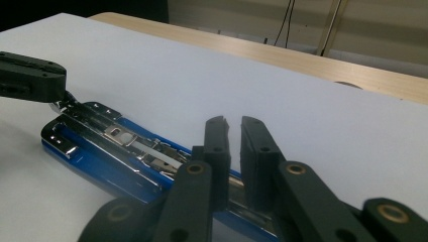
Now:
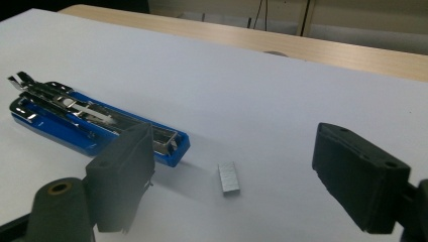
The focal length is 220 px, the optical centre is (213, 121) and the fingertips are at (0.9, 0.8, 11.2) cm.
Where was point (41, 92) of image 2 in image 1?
[86, 117]
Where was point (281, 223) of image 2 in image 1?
out of view
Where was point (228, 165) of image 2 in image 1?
out of view
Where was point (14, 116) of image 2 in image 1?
[45, 145]
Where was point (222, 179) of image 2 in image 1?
out of view
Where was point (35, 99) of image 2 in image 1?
[79, 127]
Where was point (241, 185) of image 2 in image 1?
out of view
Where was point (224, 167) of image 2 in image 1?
out of view
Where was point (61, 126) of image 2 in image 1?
[108, 166]
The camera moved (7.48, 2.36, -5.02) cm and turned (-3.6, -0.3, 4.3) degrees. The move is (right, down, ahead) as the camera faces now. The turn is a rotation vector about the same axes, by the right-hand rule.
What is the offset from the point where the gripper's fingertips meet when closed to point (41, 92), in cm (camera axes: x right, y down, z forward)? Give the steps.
Same point in image 1: (86, 117)
Lens distortion: small
Corrected for the turn = (86, 117) rotated by (3.6, 0.3, -4.3) degrees = (87, 113)
Disparity in x = 87 - 41 = 46 px
Pixels from centre = 87 - 213 = -126 px
Depth = (focal length * move right - pixels from centre * move ahead) / disparity = (220 * 7.48 - (-126) * (-5.02)) / 46 = (1645.6 - 632.52) / 46 = 1013.08 / 46 = 22.0 cm
Right of the camera ≈ -17.3 cm
Down from the camera ≈ -3.0 cm
From the fingertips = (right, down, depth) - fingertips = (-17.3, -3.0, 22.0) - (0.9, 0.8, 11.2) = (-18.2, -3.8, 10.8) cm
If I closed now, would that point be between the fingertips? no
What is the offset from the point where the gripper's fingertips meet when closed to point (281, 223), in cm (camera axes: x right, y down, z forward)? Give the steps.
Same point in image 1: out of view, so can't triangulate
Depth by eye ≈ 14.5 cm
Right of the camera = (x - centre x) * depth / focal length = (281 - 213) * 14.5 / 220 = 4.5 cm
Down from the camera = (y - centre y) * depth / focal length = (223 - 121) * 14.5 / 220 = 6.7 cm
From the fingertips = (right, down, depth) - fingertips = (4.5, 6.7, 14.5) - (0.9, 0.8, 11.2) = (3.6, 5.9, 3.3) cm
If I closed now, would that point be between the fingertips? no
